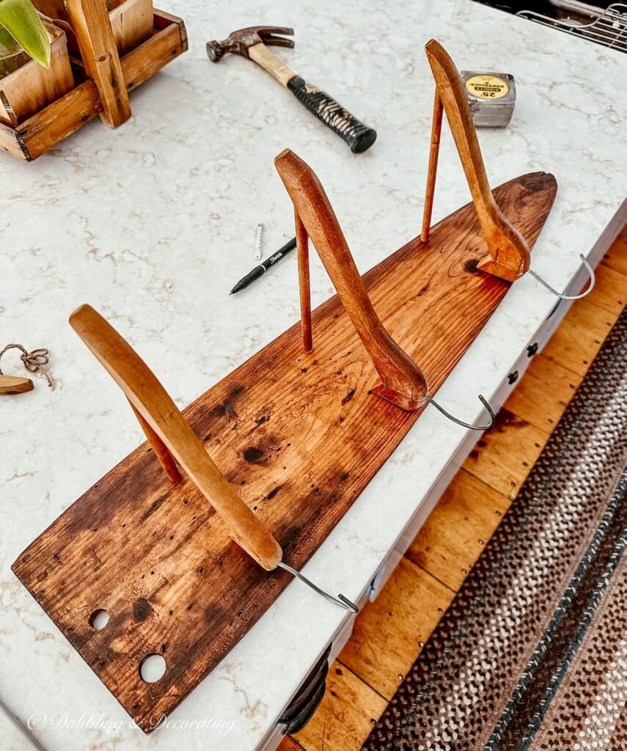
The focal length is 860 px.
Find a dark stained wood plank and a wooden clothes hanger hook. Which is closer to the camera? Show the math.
Dark stained wood plank: at (269, 462), depth ~ 90.3 cm
Wooden clothes hanger hook: at (182, 442), depth ~ 75.2 cm
Comparison: 75.2 < 90.3
Closer: wooden clothes hanger hook
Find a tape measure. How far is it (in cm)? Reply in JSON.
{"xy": [490, 97], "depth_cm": 120.3}
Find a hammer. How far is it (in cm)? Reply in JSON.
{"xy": [293, 82], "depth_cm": 124.9}
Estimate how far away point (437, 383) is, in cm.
96.3
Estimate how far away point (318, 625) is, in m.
0.833
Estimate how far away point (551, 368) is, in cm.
149.5
